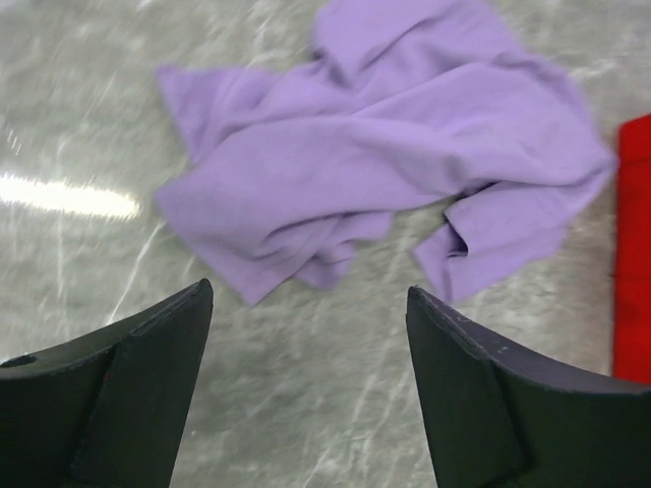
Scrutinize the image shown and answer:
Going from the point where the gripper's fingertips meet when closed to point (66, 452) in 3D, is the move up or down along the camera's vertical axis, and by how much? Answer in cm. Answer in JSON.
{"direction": "down", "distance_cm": 1.8}

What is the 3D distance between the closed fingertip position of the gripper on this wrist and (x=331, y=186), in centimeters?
14.1

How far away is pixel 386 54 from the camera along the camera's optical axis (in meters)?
0.330

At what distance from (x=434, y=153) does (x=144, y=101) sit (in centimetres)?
20.6

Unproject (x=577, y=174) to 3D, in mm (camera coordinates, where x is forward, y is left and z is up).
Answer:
(386, -248, 71)

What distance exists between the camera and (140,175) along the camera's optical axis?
261 mm

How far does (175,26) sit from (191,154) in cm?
9.1

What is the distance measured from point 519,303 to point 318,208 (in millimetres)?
267

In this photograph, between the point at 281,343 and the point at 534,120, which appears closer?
the point at 281,343

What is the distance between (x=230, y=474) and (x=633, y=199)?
52.9 centimetres

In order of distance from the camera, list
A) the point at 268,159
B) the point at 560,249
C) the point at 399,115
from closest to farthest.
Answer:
the point at 268,159, the point at 399,115, the point at 560,249

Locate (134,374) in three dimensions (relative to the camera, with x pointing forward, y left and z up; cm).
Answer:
(9.0, 4.3, -2.9)

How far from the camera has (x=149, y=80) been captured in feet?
0.875

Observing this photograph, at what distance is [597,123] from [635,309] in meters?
0.230

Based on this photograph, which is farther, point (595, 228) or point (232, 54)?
point (595, 228)

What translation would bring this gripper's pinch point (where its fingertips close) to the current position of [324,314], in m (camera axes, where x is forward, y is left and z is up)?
(0.165, -0.007, -0.036)

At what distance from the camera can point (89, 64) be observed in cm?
25.2

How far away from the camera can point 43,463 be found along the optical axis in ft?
0.214

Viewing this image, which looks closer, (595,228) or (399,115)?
(399,115)

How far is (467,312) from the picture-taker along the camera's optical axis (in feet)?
1.246

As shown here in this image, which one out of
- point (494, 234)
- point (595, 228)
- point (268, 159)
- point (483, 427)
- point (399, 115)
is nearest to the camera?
point (483, 427)

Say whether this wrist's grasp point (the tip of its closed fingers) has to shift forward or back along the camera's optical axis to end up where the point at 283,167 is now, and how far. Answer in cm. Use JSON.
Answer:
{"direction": "forward", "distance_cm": 11.3}

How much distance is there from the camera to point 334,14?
316 millimetres

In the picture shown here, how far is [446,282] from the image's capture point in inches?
14.54

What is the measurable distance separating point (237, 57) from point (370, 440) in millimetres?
319

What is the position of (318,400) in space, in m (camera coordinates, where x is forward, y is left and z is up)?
(0.309, 0.004, -0.119)

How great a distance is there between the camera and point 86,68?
0.823 ft
